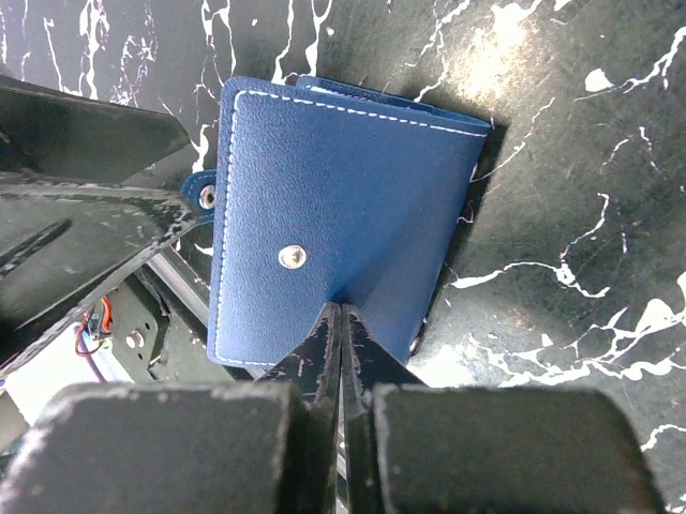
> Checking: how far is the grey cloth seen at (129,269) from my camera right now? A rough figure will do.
Not in the image
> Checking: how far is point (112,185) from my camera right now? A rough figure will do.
12 cm
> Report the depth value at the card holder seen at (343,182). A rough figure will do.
13 cm
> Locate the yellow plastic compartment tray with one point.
Yellow plastic compartment tray not visible
